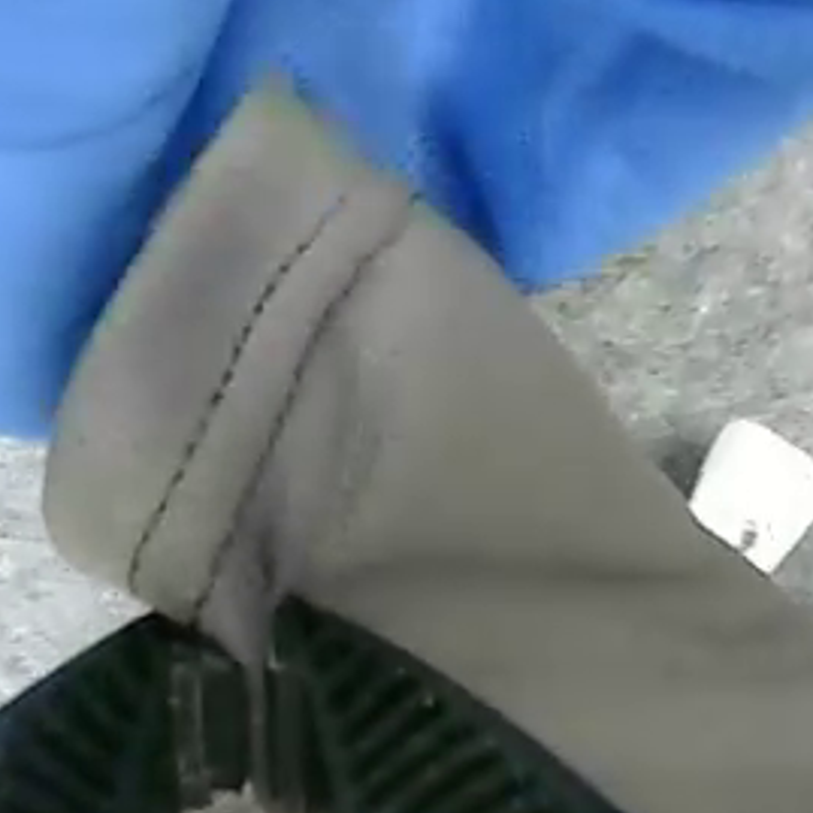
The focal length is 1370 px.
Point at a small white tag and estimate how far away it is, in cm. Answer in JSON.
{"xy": [760, 494], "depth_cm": 17.0}
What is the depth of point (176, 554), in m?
0.127
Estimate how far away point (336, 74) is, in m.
0.138
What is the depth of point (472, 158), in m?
0.135
